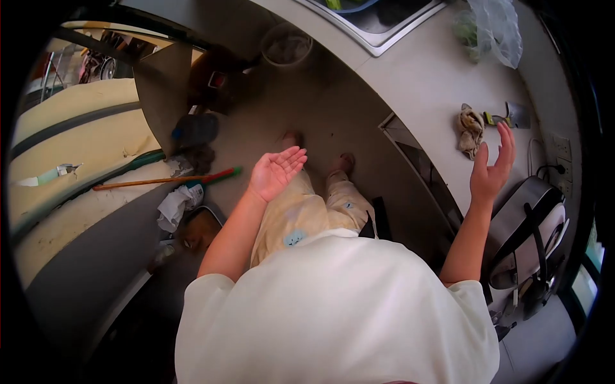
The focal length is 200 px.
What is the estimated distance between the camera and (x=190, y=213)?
1.32 meters

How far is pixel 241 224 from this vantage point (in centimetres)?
37.0

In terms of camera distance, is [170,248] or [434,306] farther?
[170,248]

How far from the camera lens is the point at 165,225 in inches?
39.44

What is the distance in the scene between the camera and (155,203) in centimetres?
91.9

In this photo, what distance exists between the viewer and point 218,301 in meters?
0.19

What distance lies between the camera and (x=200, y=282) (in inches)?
9.70

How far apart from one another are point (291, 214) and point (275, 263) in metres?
0.21

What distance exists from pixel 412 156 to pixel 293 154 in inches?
36.59

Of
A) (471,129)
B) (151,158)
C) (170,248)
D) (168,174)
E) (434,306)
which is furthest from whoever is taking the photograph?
(170,248)

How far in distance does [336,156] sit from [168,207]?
3.547 feet

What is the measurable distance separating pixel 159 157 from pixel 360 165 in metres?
1.28

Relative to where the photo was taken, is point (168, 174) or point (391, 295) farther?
point (168, 174)

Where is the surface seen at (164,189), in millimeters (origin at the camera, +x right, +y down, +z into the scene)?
(-877, -40, 958)

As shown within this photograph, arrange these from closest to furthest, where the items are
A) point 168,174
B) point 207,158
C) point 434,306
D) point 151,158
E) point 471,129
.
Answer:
point 434,306 < point 471,129 < point 151,158 < point 168,174 < point 207,158

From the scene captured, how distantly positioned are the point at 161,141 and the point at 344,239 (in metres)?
1.19

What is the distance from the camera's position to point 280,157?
1.400ft

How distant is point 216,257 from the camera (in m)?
0.31

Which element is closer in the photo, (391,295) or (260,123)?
(391,295)

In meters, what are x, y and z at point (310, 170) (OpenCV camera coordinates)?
(0.008, -0.166, 1.231)

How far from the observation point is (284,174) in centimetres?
44.2

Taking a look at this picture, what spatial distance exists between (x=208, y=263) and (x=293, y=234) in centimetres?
18.0

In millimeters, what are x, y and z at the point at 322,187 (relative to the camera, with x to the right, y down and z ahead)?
(81, -55, 1252)
